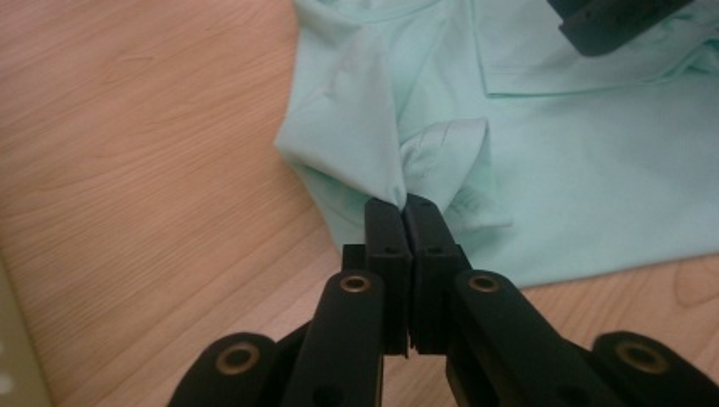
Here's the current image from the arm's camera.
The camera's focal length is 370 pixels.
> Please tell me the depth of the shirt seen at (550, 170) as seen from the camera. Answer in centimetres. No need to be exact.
about 16cm
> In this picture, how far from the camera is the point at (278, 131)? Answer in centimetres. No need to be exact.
about 18cm
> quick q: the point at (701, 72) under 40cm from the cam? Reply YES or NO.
YES
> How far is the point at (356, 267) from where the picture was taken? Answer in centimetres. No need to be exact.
about 9cm
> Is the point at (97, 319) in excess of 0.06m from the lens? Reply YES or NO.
YES
